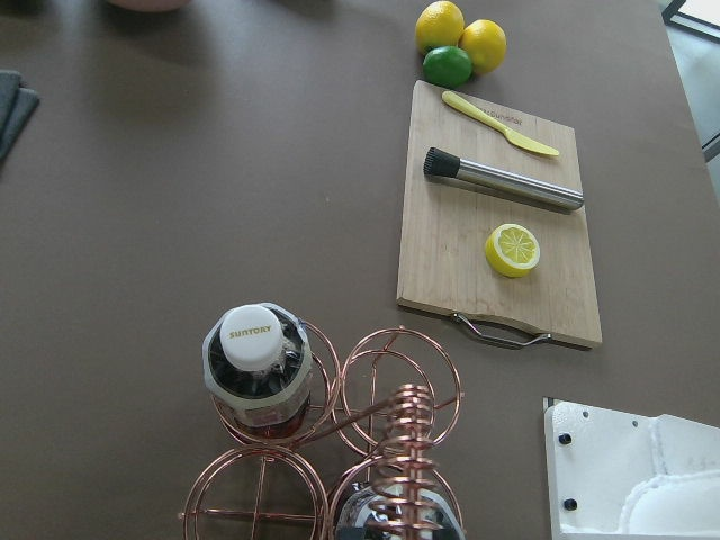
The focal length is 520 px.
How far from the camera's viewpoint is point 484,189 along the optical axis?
64.2 centimetres

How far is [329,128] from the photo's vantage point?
63.2cm

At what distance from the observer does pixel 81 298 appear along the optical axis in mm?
463

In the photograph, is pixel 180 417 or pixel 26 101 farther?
pixel 26 101

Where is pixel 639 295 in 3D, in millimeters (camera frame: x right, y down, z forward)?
(346, 28, 649)

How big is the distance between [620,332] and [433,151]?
30.5cm

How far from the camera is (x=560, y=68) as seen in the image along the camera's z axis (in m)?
0.824

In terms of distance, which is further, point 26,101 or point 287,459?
point 26,101

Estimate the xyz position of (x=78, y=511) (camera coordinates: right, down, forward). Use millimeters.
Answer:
(-213, 179, 392)

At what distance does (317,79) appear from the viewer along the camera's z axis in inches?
26.16

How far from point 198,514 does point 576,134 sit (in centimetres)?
68.4

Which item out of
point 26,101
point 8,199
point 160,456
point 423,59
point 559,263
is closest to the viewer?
point 160,456

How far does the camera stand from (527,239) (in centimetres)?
59.3

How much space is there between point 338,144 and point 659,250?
44.9 cm

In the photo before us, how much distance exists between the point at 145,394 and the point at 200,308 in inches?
3.52

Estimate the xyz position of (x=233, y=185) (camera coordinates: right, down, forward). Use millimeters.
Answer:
(-136, -94, 559)

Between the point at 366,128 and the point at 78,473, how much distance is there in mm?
471

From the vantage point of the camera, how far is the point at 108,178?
522mm

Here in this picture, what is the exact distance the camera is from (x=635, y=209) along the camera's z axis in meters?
0.720

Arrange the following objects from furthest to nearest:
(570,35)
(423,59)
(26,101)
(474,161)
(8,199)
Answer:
1. (570,35)
2. (423,59)
3. (474,161)
4. (26,101)
5. (8,199)

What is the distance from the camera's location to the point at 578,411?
0.530m

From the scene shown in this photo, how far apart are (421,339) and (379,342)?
0.151ft

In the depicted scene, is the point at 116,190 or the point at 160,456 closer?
the point at 160,456
